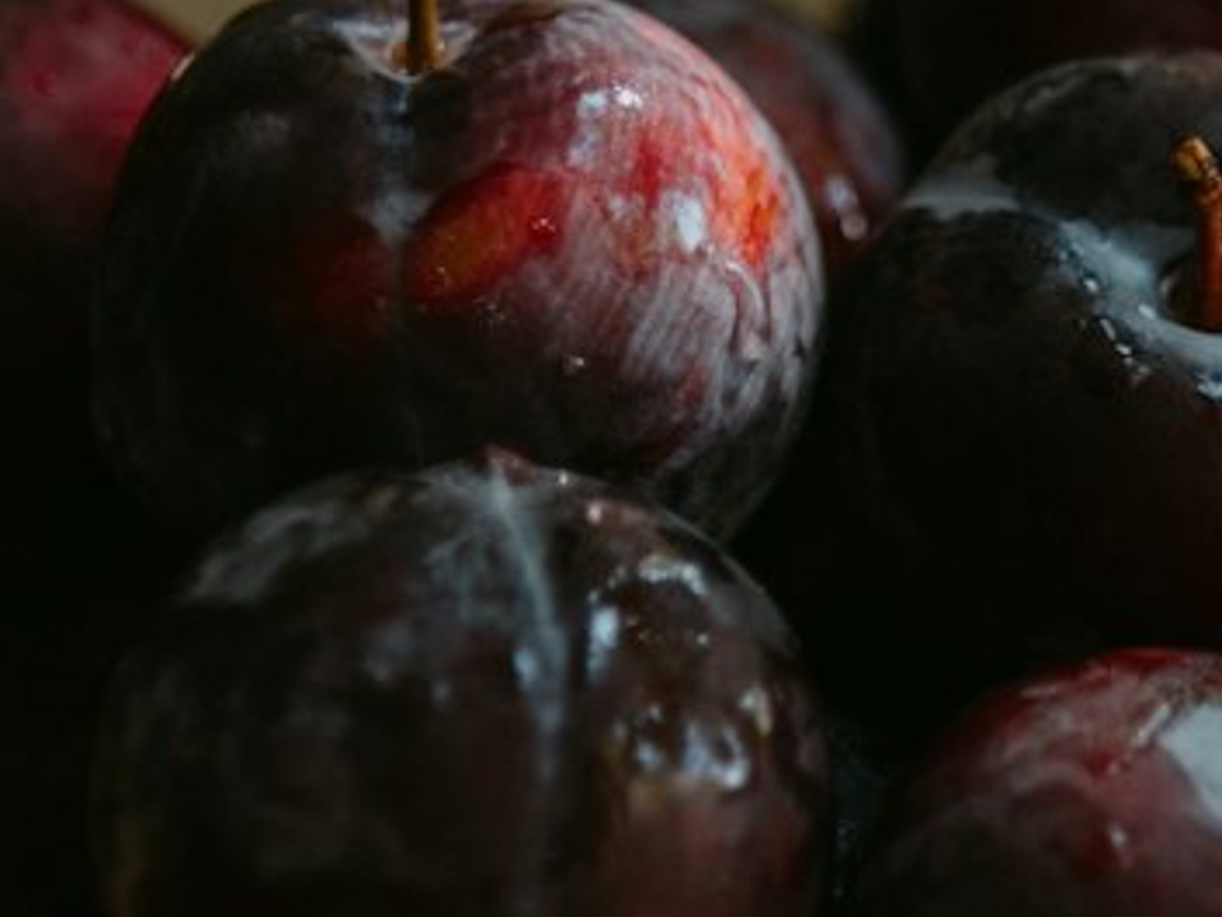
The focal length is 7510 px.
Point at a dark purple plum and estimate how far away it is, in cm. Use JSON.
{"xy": [466, 807], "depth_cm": 52.4}
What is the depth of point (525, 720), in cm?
52.5
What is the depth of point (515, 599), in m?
0.53
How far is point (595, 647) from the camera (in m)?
0.53
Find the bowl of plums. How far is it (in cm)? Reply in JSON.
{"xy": [921, 522], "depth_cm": 56.6}
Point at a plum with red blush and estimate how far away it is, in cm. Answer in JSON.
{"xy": [456, 251], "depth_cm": 55.3}
